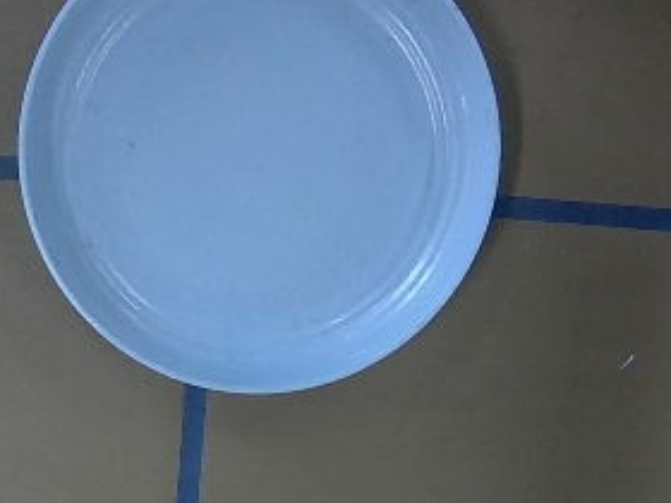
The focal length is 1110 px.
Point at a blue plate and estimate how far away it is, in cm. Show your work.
Location: (262, 118)
Endpoints: (20, 148), (497, 148)
Apparent size = 497 - 20 = 477 px
Actual size: about 20.2 cm
Depth = focal length * actual size / apparent size = 1110 * 20.2 / 477 = 47.0 cm
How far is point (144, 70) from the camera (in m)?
0.475
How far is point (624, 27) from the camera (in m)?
0.484
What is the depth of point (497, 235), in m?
0.495
